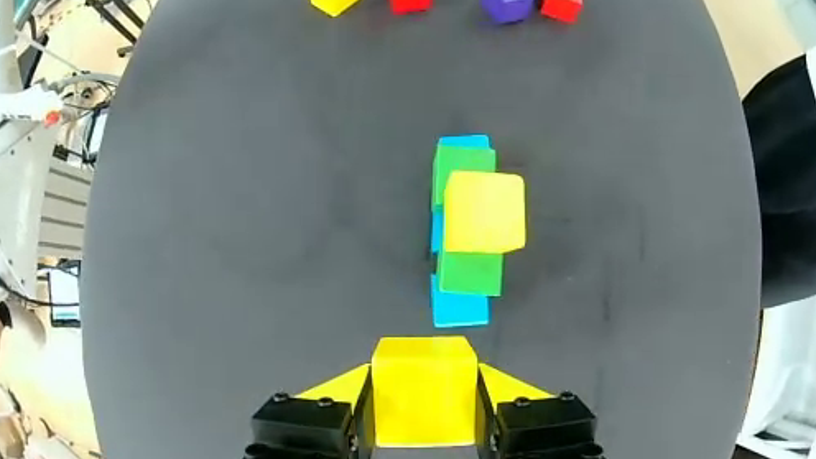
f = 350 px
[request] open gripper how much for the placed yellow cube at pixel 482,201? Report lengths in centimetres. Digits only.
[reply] 3.2
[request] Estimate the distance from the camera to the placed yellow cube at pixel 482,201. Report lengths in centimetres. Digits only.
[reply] 13.6
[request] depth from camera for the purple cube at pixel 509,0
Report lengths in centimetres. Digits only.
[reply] 21.4
